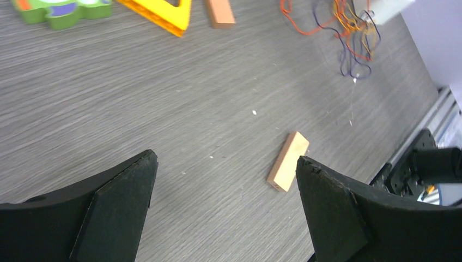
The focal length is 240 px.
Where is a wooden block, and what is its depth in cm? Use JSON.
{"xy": [281, 176], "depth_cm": 27.5}
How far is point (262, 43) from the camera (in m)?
0.321
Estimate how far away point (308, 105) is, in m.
0.341
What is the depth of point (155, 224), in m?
0.214
